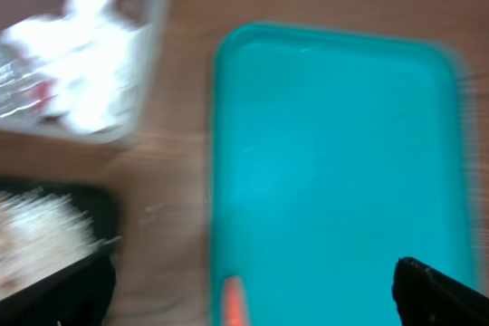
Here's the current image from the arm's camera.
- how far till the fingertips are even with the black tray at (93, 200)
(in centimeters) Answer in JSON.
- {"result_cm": 16.3}
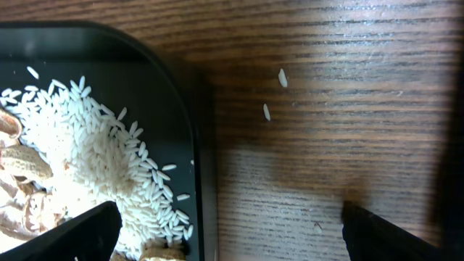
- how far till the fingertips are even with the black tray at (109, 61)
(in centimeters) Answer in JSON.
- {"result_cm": 2.9}
